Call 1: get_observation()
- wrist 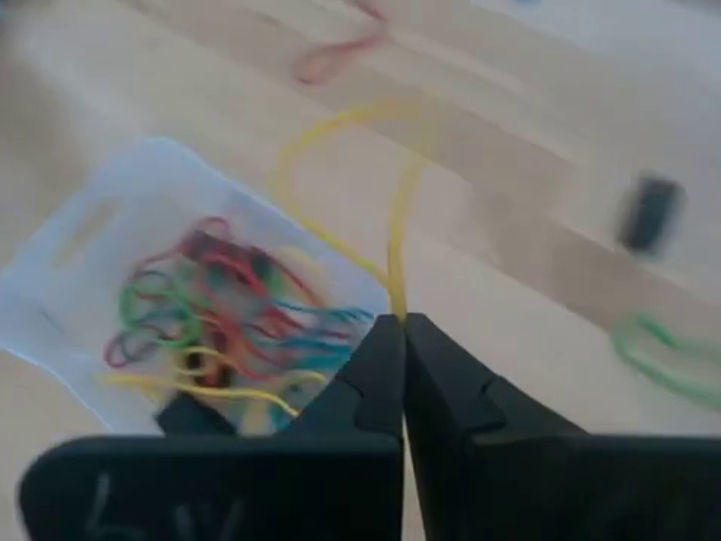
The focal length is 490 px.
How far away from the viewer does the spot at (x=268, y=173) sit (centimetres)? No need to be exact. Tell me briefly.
The spot at (x=268, y=173) sits 35 cm from the camera.

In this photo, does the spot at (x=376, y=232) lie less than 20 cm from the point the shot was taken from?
no

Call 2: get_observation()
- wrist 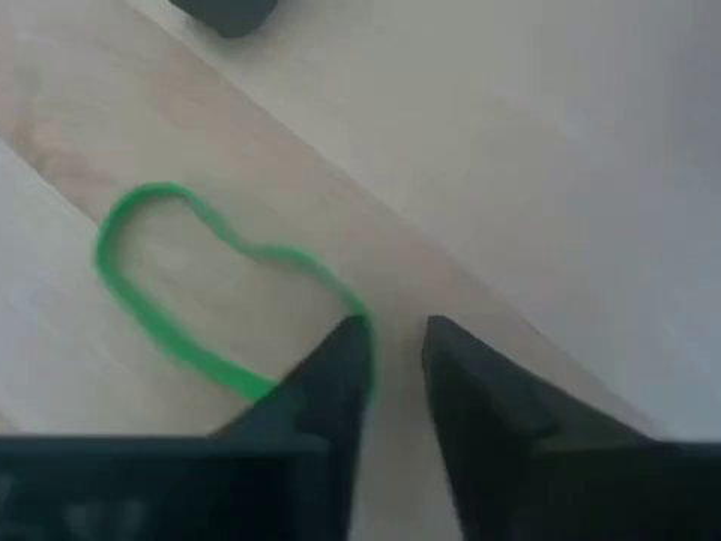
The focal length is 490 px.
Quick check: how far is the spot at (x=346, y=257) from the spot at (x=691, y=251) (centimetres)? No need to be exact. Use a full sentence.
A straight line from the spot at (x=346, y=257) to the spot at (x=691, y=251) would be 7 cm long.

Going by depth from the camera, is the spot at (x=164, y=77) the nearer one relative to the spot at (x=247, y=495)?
no

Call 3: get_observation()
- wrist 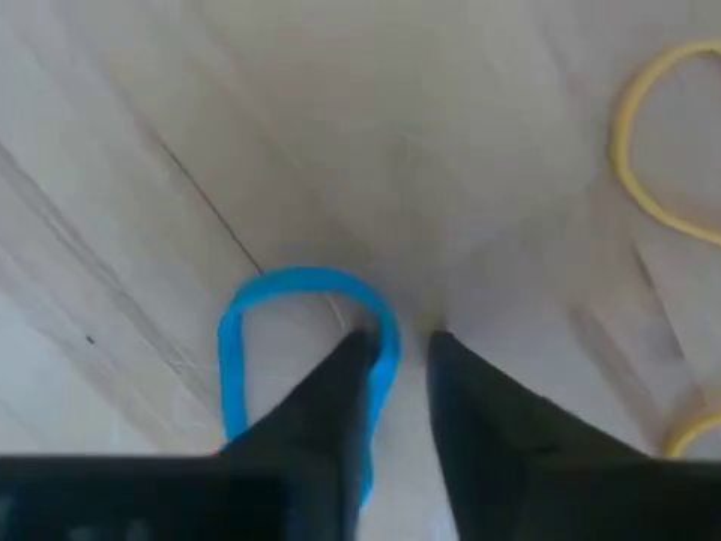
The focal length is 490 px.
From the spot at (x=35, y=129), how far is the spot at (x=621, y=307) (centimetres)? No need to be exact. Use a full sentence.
Between the spot at (x=35, y=129) and the spot at (x=621, y=307), the distance is 11 cm.

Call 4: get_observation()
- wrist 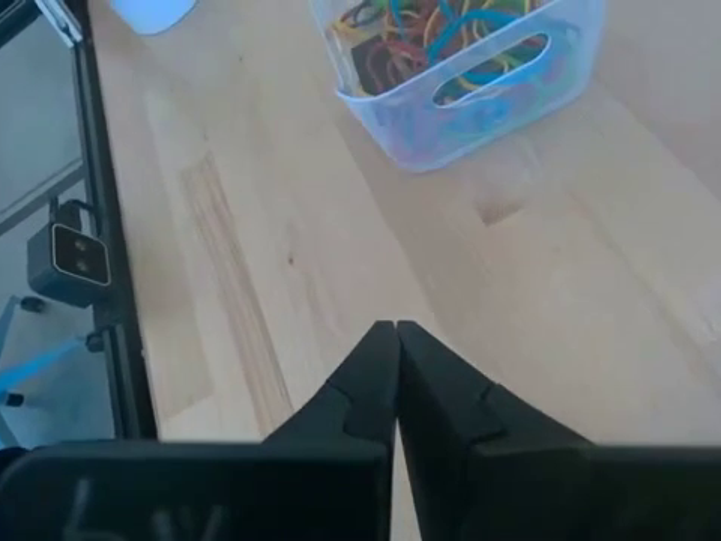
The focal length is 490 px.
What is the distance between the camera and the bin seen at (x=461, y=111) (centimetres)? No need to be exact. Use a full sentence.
The camera sees the bin seen at (x=461, y=111) at a depth of 25 cm.

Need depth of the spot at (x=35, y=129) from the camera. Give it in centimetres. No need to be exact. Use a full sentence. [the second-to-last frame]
From where the picture was taken, the spot at (x=35, y=129) is about 8 cm away.

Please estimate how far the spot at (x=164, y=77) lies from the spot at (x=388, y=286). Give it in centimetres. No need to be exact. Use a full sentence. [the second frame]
In the real scene, the spot at (x=164, y=77) and the spot at (x=388, y=286) are separated by 7 cm, point to point.

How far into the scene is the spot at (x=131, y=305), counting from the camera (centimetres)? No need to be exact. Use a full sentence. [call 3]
The camera sees the spot at (x=131, y=305) at a depth of 10 cm.

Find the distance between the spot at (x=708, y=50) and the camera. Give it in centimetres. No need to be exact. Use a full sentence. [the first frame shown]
Seen from the camera, the spot at (x=708, y=50) lies at a depth of 35 cm.

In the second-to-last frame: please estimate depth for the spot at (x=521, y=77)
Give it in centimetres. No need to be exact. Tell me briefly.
The depth at the spot at (x=521, y=77) is 8 cm.

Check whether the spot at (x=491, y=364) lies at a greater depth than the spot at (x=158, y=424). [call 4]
no

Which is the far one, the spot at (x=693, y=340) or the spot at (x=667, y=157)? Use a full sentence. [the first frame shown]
For the spot at (x=693, y=340) versus the spot at (x=667, y=157), the deeper object is the spot at (x=667, y=157).

